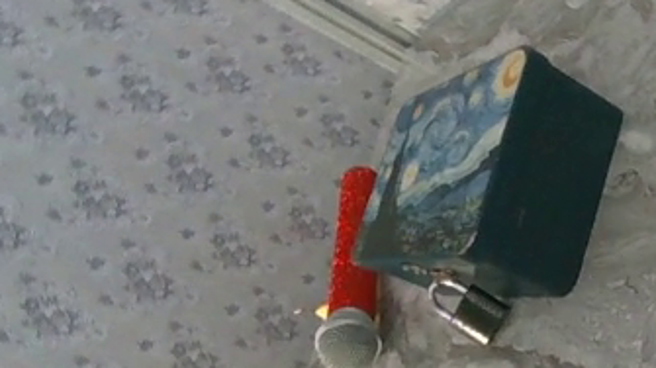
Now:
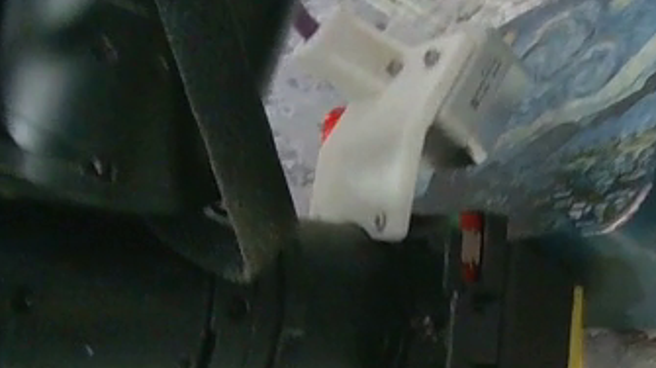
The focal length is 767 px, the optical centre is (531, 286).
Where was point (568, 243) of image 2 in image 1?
moved
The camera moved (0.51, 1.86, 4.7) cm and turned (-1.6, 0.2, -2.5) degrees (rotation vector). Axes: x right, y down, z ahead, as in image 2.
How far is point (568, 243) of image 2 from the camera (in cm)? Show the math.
In image 1: it moved, so can't triangulate
Depth ≈ 24.3 cm
